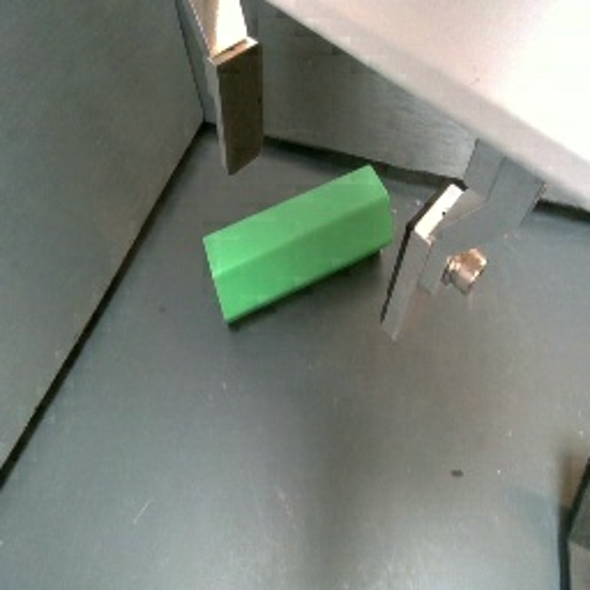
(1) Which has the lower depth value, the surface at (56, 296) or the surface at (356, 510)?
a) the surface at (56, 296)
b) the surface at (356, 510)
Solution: b
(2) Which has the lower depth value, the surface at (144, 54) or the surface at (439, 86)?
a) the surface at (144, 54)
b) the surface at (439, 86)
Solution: b
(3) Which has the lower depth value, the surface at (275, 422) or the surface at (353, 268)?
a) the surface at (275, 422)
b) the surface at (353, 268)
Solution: a
